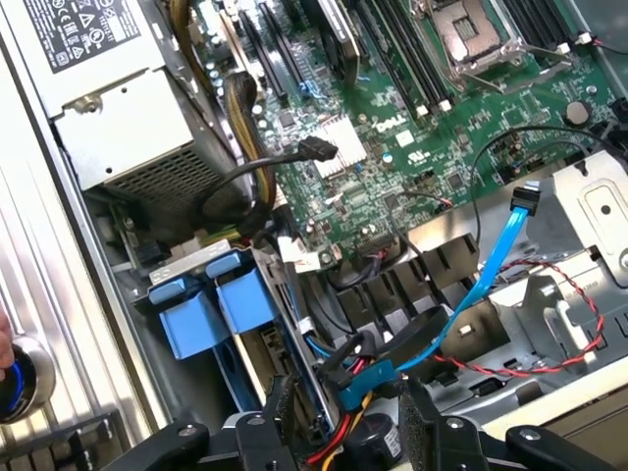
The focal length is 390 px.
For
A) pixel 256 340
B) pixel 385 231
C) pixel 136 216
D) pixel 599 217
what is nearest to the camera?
pixel 256 340

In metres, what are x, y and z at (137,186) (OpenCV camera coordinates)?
(-0.098, -0.030, 0.215)

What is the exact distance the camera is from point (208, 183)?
0.257 meters

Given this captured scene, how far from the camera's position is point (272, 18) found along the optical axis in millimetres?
351

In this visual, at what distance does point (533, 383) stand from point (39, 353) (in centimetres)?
38.9

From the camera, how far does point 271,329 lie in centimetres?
19.9

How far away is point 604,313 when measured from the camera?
24.3cm

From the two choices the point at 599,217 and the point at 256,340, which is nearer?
the point at 256,340

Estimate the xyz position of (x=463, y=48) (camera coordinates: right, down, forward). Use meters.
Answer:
(0.136, -0.174, 0.347)

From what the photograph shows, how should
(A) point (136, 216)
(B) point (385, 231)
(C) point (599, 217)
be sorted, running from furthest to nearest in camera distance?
(B) point (385, 231), (C) point (599, 217), (A) point (136, 216)

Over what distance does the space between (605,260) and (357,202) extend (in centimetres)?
18.2

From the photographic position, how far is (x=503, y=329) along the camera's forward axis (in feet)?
0.797

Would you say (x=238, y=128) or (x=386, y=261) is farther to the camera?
(x=386, y=261)

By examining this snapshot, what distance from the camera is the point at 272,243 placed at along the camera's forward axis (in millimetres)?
292

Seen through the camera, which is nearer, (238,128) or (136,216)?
(136,216)

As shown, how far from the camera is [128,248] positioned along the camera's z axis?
21.1 centimetres

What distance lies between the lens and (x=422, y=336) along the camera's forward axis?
17.8cm

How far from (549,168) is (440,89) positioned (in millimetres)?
123

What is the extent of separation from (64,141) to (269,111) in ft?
0.619

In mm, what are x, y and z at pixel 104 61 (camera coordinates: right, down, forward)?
(-109, -93, 199)

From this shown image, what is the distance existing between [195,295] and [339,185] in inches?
7.14

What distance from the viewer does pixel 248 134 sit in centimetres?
26.5

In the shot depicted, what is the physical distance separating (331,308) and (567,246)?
7.25 inches
